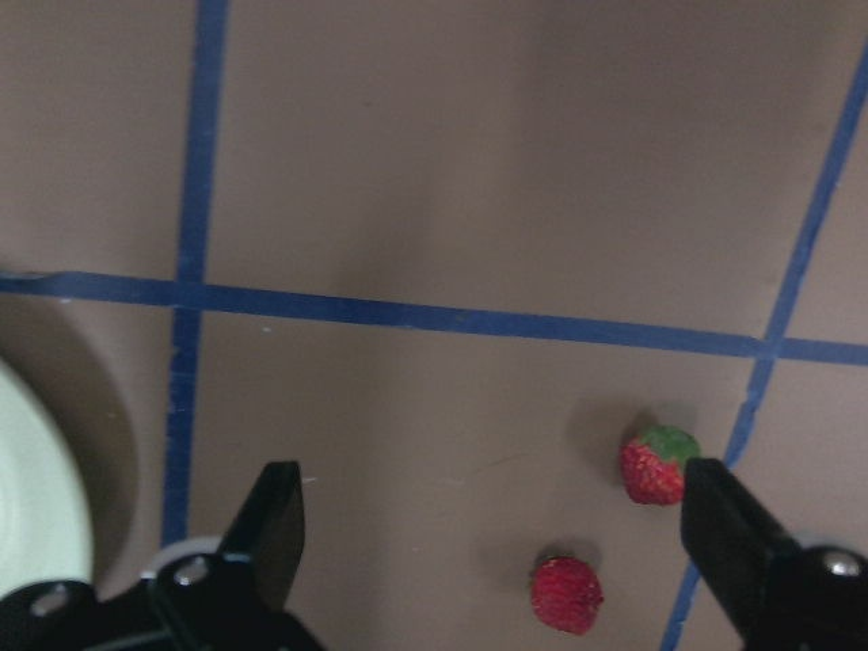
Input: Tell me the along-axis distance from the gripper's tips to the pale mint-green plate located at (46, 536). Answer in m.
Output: 0.055 m
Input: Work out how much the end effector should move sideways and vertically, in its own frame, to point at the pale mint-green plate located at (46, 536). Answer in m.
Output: Left by 0.156 m and down by 0.051 m
